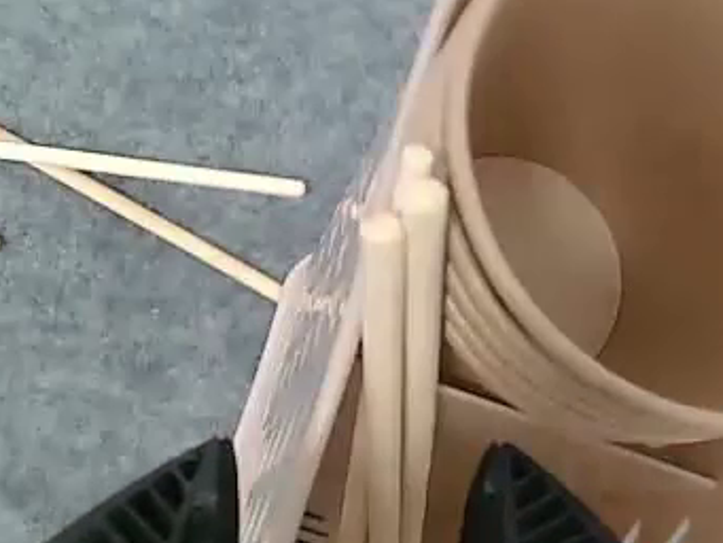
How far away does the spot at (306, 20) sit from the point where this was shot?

12.7 inches

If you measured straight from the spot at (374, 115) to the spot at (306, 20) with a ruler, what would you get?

1.6 inches

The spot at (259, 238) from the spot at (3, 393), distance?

3.5 inches

